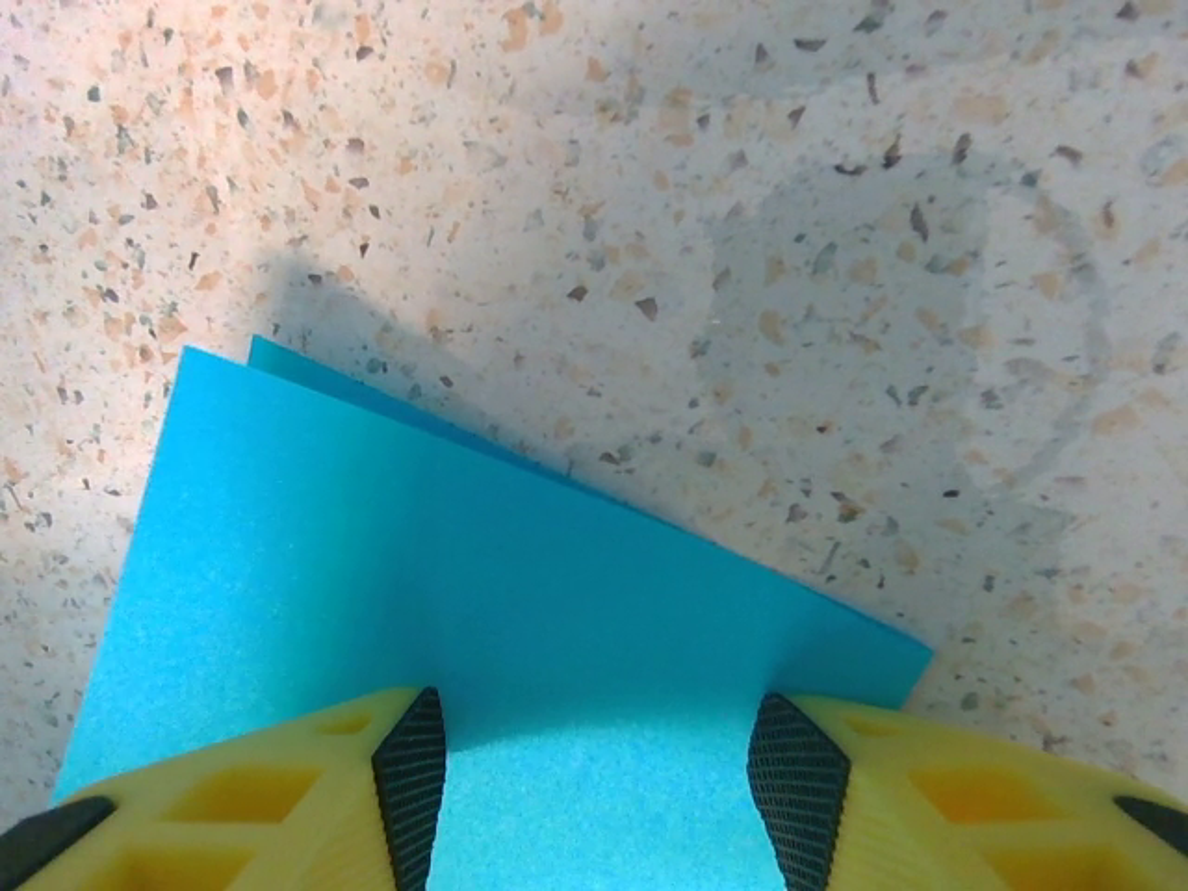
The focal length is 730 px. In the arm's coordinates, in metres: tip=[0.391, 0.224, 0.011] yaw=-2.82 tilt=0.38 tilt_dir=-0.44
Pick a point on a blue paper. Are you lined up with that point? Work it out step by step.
Blue paper: pixel (336, 546)
Where the gripper would land: (613, 711)
Gap right in the picture: about -0.039 m
Gap up in the picture: about 0.020 m
Picture right, in the arm's axes = (cos(yaw), sin(yaw)) = (cos(-2.82), sin(-2.82)) = (-0.949, -0.316)
Picture up, in the arm's axes = (-sin(yaw), cos(yaw)) = (0.316, -0.949)
Move = gap right * picture right + gap up * picture up = -0.039 * (-0.949, -0.316) + 0.020 * (0.316, -0.949) = (0.043, -0.007) m
Goal = tip + move = (0.391, 0.224) + (0.043, -0.007) = (0.434, 0.217) m
Distance to move = sqrt(0.043^2 + (-0.007)^2) = 0.044 m
Lined up (within 0.02 m)? 0.044 >= 0.02, so no
